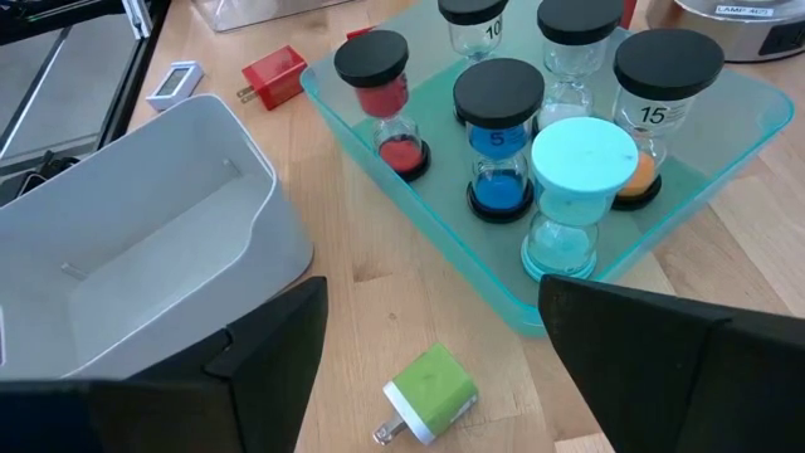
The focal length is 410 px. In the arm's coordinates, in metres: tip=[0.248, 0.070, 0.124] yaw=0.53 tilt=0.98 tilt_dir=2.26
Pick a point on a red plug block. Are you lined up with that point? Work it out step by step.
Red plug block: pixel (272, 73)
Where the gripper would land, going straight down: (473, 390)
Gap right in the image ≈ -0.164 m
Gap up in the image ≈ 0.294 m
Image right, in the arm's axes = (cos(yaw), sin(yaw)) = (cos(0.53), sin(0.53)) = (0.863, 0.506)
Image up, in the arm's axes = (-sin(yaw), cos(yaw)) = (-0.506, 0.863)
Move = gap right · image right + gap up · image up = -0.164 · (0.863, 0.506) + 0.294 · (-0.506, 0.863) = (-0.290, 0.171) m
New position = tip + move = (0.248, 0.070) + (-0.290, 0.171) = (-0.042, 0.241) m
Length of the move = √((-0.290)² + 0.171²) = 0.337 m
Lined up (within 0.02 m)? 0.337 ≥ 0.02, so no
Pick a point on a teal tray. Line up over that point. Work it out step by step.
Teal tray: pixel (742, 112)
Where the gripper would land, going straight down: (473, 390)
Gap right in the image ≈ 0.166 m
Gap up in the image ≈ 0.137 m
Image right, in the arm's axes = (cos(yaw), sin(yaw)) = (cos(0.53), sin(0.53)) = (0.863, 0.506)
Image up, in the arm's axes = (-sin(yaw), cos(yaw)) = (-0.506, 0.863)
Move = gap right · image right + gap up · image up = 0.166 · (0.863, 0.506) + 0.137 · (-0.506, 0.863) = (0.074, 0.202) m
New position = tip + move = (0.248, 0.070) + (0.074, 0.202) = (0.322, 0.272) m
Length of the move = √(0.074² + 0.202²) = 0.215 m
Lined up to begin with (within 0.02 m)? 0.215 ≥ 0.02, so no
